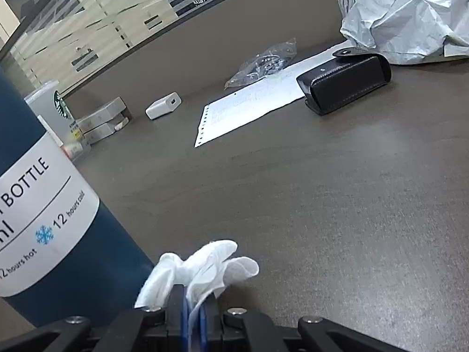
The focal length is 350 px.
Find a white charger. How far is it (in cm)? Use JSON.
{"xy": [164, 105], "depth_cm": 55.0}
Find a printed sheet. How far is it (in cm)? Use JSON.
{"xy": [245, 104], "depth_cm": 38.4}
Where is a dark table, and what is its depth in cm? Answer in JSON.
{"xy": [348, 226], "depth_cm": 16.3}
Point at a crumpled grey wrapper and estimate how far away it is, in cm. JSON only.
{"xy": [414, 16], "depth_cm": 21.9}
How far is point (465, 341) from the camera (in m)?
0.085
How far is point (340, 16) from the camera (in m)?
0.393
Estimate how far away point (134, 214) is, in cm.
31.8
